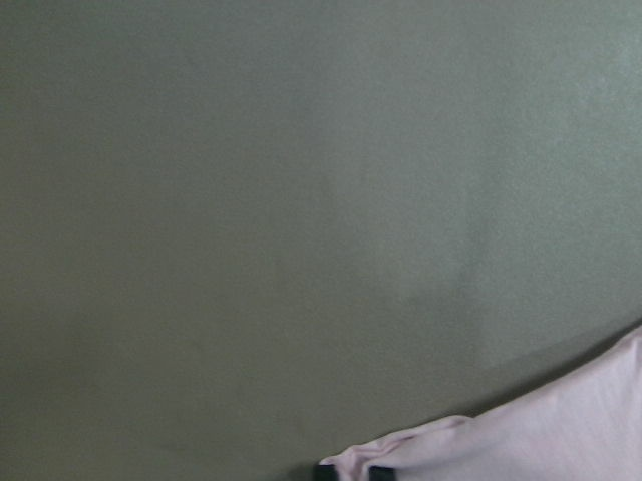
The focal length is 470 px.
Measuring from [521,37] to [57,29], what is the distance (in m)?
0.159

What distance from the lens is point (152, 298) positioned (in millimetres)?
156

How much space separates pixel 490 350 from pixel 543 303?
0.081ft

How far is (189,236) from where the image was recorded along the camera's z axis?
0.157m

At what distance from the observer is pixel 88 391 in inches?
6.08

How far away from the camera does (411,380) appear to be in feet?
0.522

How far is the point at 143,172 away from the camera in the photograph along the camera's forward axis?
157 mm

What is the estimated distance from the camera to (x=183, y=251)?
0.157m

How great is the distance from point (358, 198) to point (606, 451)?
119mm

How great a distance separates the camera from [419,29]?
161 millimetres

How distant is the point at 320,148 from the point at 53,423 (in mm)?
128

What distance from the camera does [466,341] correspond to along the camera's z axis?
16.0 cm

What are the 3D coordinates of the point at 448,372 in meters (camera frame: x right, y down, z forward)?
(0.044, 0.044, 0.159)

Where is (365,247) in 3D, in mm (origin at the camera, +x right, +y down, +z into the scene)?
(15, 1, 159)

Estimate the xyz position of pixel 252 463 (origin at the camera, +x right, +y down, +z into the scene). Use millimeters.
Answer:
(-23, 74, 156)

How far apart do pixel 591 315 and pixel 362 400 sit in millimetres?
85

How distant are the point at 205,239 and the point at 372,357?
0.069m

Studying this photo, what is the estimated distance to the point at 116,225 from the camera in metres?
0.156
